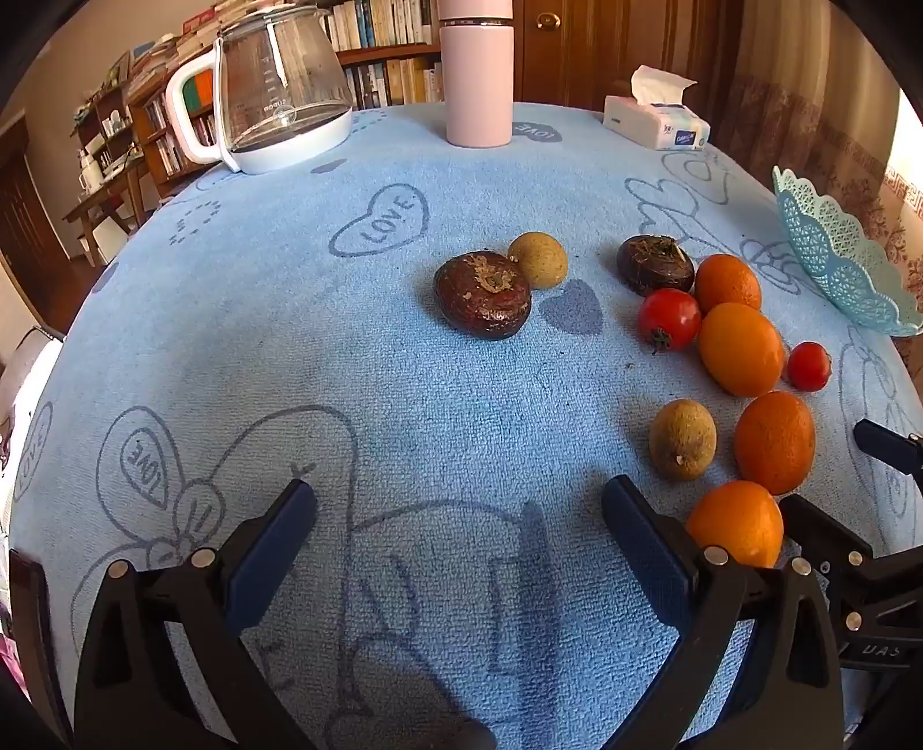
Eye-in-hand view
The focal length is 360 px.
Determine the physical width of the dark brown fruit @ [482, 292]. 3.8 centimeters
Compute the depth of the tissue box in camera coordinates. 27.9 centimeters
